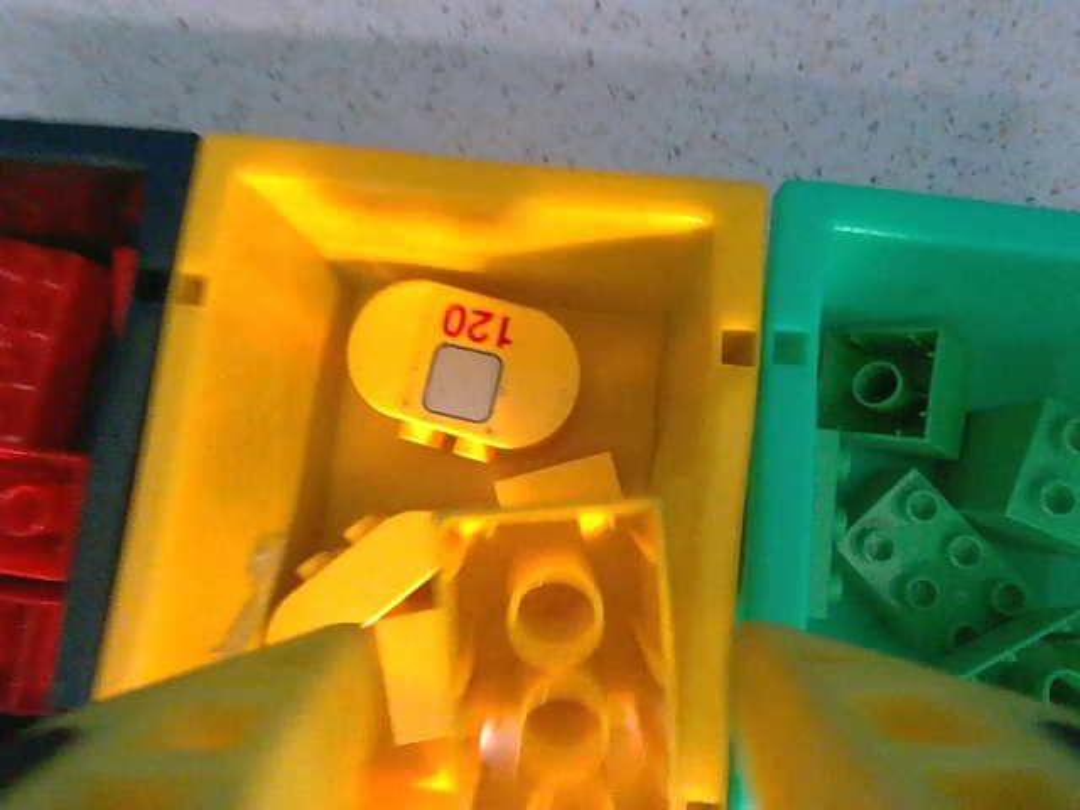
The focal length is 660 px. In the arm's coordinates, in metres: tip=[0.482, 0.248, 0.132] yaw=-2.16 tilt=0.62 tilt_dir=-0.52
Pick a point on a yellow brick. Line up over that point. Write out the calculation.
Yellow brick: at (557, 626)
Going straight down, the gripper lands at: (559, 625)
Offset right in the picture ≈ -0.001 m
Offset up in the picture ≈ -0.001 m
Picture right, in the arm's axes = (cos(yaw), sin(yaw)) = (cos(-2.16), sin(-2.16)) = (-0.556, -0.831)
Picture up, in the arm's axes = (-sin(yaw), cos(yaw)) = (0.831, -0.556)
Move = offset right × picture right + offset up × picture up = -0.001 × (-0.556, -0.831) + (-0.001) × (0.831, -0.556) = (0.000, 0.001) m
Target = tip + move = (0.482, 0.248) + (0.000, 0.001) = (0.482, 0.249) m
Distance to move = √(0.000² + 0.001²) = 0.001 m
Lined up before moving (within 0.02 m)? 0.001 < 0.02, so yes
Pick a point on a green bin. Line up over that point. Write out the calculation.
Green bin: at (792, 458)
Going straight down, the gripper lands at: (559, 625)
Offset right in the picture ≈ 0.044 m
Offset up in the picture ≈ 0.031 m
Picture right, in the arm's axes = (cos(yaw), sin(yaw)) = (cos(-2.16), sin(-2.16)) = (-0.556, -0.831)
Picture up, in the arm's axes = (-sin(yaw), cos(yaw)) = (0.831, -0.556)
Move = offset right × picture right + offset up × picture up = 0.044 × (-0.556, -0.831) + 0.031 × (0.831, -0.556) = (0.001, -0.054) m
Target = tip + move = (0.482, 0.248) + (0.001, -0.054) = (0.483, 0.194) m
Distance to move = √(0.001² + (-0.054)²) = 0.054 m
Lined up before moving (within 0.02 m)? 0.054 ≥ 0.02, so no
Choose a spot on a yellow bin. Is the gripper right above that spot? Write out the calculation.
Yellow bin: at (238, 388)
Going straight down, the gripper lands at: (559, 625)
Offset right in the picture ≈ -0.072 m
Offset up in the picture ≈ 0.048 m
Picture right, in the arm's axes = (cos(yaw), sin(yaw)) = (cos(-2.16), sin(-2.16)) = (-0.556, -0.831)
Picture up, in the arm's axes = (-sin(yaw), cos(yaw)) = (0.831, -0.556)
Move = offset right × picture right + offset up × picture up = -0.072 × (-0.556, -0.831) + 0.048 × (0.831, -0.556) = (0.080, 0.033) m
Target = tip + move = (0.482, 0.248) + (0.080, 0.033) = (0.562, 0.281) m
Distance to move = √(0.080² + 0.033²) = 0.087 m
Lined up (within 0.02 m)? 0.087 ≥ 0.02, so no
